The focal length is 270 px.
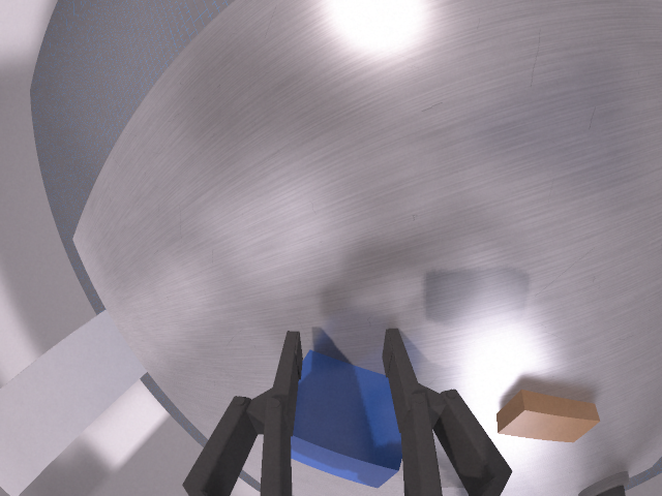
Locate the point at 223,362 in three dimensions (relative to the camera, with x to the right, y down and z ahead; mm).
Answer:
(-103, 110, 230)

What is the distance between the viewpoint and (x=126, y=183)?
0.613ft

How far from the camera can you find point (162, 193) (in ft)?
0.563

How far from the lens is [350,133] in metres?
0.113

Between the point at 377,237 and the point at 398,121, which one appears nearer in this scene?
the point at 398,121

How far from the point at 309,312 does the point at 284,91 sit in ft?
0.410

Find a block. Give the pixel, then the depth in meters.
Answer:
[546,417], 0.111 meters

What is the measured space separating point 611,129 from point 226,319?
0.271 meters

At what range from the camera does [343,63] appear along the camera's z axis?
10.0 centimetres

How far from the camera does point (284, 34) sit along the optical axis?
10.2 centimetres

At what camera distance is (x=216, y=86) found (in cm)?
12.4

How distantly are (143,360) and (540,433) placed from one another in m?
0.526

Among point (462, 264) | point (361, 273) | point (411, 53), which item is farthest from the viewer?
point (361, 273)

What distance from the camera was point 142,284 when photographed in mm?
239

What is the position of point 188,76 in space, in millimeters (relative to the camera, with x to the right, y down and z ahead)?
(-88, -106, 127)

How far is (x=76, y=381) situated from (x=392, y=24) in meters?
1.357

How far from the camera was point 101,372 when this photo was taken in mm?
765

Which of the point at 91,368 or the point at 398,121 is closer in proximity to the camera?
the point at 398,121
